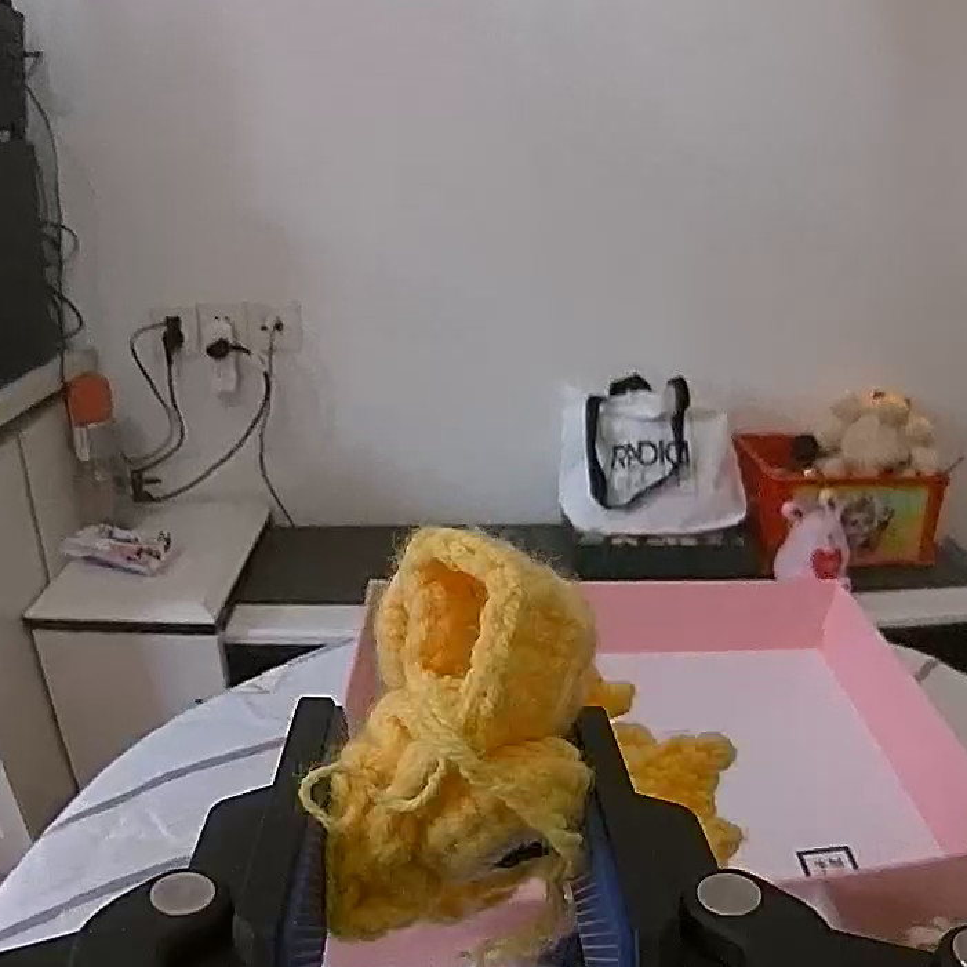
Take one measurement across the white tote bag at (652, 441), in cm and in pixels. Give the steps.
Actual size ≈ 25.5 cm
Edges: (652, 388), (652, 534)
Size in the image = 534 - 388 = 146 px
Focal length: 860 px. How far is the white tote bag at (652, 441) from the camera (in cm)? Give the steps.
Distance = focal length · actual size / size in the image = 860 · 25.5 / 146 = 150.2 cm
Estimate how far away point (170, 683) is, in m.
1.318
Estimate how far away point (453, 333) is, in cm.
155.9
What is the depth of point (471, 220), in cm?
148.6
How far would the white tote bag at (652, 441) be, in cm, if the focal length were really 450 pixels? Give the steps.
Distance = focal length · actual size / size in the image = 450 · 25.5 / 146 = 78.6 cm
